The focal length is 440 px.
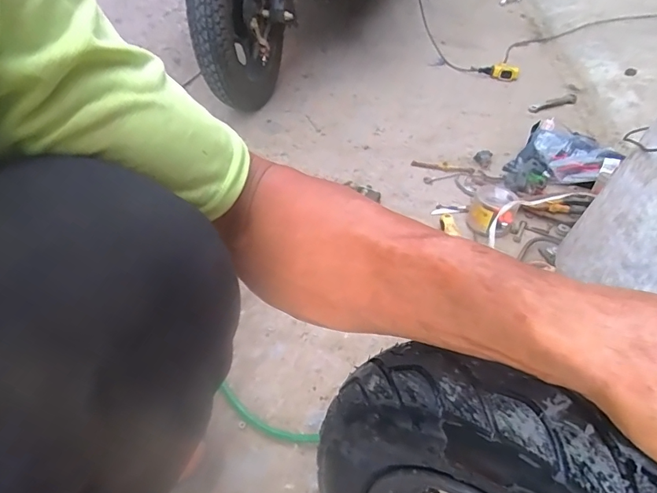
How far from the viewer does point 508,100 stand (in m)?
1.37

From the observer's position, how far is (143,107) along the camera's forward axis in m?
0.23

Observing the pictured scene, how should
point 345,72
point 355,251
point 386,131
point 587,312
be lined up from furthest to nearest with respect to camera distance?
point 345,72 > point 386,131 > point 355,251 > point 587,312

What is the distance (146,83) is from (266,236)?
0.344 feet

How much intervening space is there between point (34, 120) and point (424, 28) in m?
1.93

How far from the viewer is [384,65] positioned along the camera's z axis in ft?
4.89

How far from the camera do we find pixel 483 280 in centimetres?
19.3

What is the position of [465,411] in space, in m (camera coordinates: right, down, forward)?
(0.068, 0.081, 0.213)

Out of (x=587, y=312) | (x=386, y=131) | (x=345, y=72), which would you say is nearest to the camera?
(x=587, y=312)

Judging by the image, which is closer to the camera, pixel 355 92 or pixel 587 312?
pixel 587 312

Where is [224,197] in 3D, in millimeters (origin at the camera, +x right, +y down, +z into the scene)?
(-61, -29, 269)

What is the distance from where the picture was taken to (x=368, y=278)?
245 millimetres

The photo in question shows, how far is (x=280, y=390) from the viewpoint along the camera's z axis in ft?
1.90

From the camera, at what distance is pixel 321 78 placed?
144.5 centimetres

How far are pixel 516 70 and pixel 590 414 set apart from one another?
59.40 inches

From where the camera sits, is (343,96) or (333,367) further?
(343,96)

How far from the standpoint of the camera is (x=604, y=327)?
0.16 metres

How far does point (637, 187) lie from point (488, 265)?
1.434ft

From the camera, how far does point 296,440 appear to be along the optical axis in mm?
527

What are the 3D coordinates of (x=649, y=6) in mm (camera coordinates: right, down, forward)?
(1514, -1137, 1965)

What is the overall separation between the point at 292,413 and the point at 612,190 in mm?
505

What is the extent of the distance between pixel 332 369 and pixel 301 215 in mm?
382
